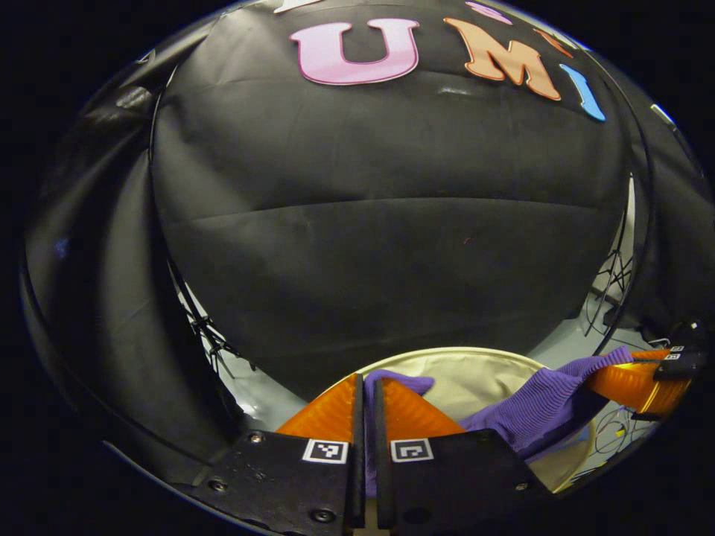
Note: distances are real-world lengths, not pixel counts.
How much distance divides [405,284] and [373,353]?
226 mm

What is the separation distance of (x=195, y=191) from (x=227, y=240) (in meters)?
0.142

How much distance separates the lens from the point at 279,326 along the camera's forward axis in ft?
1.665

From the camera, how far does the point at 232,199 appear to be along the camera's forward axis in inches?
15.63

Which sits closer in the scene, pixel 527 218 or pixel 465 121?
pixel 465 121

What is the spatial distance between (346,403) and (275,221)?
1.286 feet

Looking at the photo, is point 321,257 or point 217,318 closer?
point 321,257

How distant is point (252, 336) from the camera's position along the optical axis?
1.715 feet

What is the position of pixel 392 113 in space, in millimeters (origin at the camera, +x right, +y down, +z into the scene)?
(62, -339, 364)

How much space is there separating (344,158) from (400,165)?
4.12 inches

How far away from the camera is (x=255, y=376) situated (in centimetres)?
73.5

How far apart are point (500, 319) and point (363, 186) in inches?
20.26

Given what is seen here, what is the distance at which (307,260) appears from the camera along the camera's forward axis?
452 millimetres

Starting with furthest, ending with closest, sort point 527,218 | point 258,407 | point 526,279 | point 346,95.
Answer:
point 258,407, point 526,279, point 527,218, point 346,95

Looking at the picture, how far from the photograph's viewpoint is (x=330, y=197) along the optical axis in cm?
41.7

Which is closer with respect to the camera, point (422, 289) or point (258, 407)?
point (422, 289)

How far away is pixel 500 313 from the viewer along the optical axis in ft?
1.750

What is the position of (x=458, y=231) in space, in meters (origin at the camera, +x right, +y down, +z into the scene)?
(0.204, -0.086, 0.447)

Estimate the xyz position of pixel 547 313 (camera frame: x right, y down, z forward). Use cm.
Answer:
(57.3, 15.4, 54.2)

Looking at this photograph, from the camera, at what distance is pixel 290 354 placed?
54.9 cm

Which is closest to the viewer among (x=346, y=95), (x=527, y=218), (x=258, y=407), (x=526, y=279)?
(x=346, y=95)

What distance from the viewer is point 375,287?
48.5 cm

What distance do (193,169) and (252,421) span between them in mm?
828
